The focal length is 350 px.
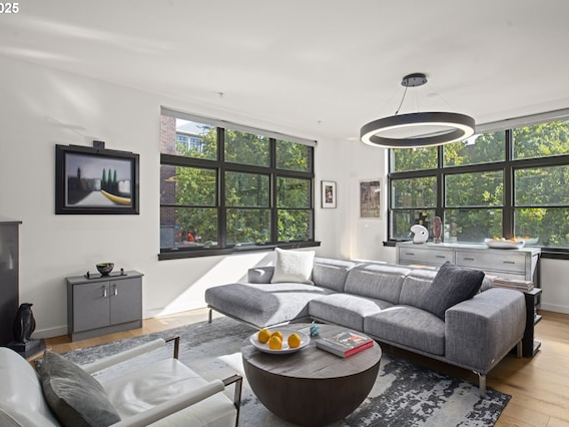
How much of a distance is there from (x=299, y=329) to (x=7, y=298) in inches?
106

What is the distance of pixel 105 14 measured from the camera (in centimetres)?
265

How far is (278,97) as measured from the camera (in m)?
4.45

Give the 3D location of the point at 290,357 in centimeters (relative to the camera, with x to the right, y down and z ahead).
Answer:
(4, 91, 221)

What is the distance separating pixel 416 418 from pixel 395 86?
3.29 m

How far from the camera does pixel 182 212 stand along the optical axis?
15.5ft

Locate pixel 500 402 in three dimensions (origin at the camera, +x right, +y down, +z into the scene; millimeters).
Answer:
(1454, 1271, 2318)

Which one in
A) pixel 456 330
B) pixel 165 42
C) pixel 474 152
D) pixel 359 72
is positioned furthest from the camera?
pixel 474 152

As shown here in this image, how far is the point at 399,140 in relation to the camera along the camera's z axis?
3843 millimetres

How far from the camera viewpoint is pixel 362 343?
234 centimetres

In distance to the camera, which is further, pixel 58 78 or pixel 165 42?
pixel 58 78

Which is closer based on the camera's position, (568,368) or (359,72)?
(568,368)

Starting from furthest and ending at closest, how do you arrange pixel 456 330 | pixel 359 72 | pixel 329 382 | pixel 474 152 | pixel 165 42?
pixel 474 152
pixel 359 72
pixel 165 42
pixel 456 330
pixel 329 382

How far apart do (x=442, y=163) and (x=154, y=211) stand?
4.43 m

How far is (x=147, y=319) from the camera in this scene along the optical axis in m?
4.28

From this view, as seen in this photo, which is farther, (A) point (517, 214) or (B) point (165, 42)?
(A) point (517, 214)

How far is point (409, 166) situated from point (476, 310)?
3.97 meters

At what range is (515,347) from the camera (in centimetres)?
312

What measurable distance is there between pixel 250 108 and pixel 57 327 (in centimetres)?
347

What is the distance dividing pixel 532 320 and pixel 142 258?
13.5ft

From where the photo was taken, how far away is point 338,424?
209cm

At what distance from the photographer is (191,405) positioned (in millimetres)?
1456

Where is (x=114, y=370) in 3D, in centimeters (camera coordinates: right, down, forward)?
(-138, 127, 288)
